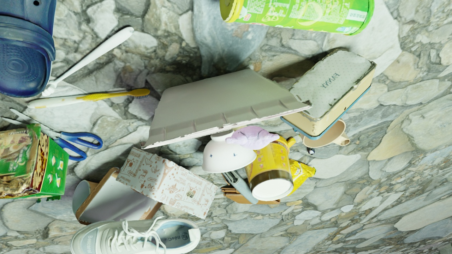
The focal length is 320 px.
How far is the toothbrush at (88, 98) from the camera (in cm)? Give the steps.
Edge pixels: (27, 104), (149, 92)
True span across the line of sight: about 20.2 cm
Span in pixels = sqrt((149 - 27)^2 + (104 - 92)^2) = 123 px
Depth = focal length * true span / span in pixels = 320 * 20.2 / 123 = 52.6 cm
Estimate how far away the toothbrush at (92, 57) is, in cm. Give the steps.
Edge pixels: (41, 93), (133, 27)
True span across the line of sight: about 16.7 cm
Span in pixels = sqrt((133 - 41)^2 + (93 - 27)^2) = 113 px
Depth = focal length * true span / span in pixels = 320 * 16.7 / 113 = 47.3 cm
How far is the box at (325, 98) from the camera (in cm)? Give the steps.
Edge pixels: (364, 57), (293, 129)
True span across the line of sight: about 17.4 cm
Span in pixels = sqrt((364 - 293)^2 + (129 - 57)^2) = 101 px
Depth = focal length * true span / span in pixels = 320 * 17.4 / 101 = 55.1 cm
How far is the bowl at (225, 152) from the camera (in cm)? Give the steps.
Edge pixels: (203, 154), (256, 154)
True span across the line of sight: about 11.1 cm
Span in pixels = 256 - 203 = 53 px
Depth = focal length * true span / span in pixels = 320 * 11.1 / 53 = 67.0 cm
